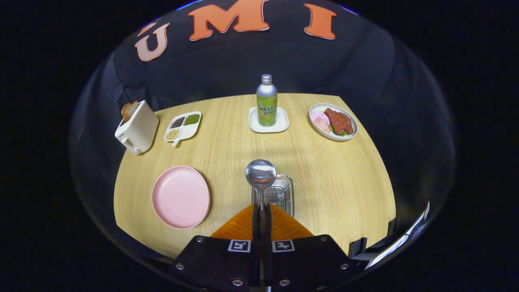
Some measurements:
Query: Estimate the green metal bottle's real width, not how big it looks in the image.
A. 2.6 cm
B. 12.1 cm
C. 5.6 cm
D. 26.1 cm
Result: C
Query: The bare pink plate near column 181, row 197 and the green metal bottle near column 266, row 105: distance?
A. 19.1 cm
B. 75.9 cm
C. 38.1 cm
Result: C
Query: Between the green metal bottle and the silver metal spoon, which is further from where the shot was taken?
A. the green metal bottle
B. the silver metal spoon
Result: A
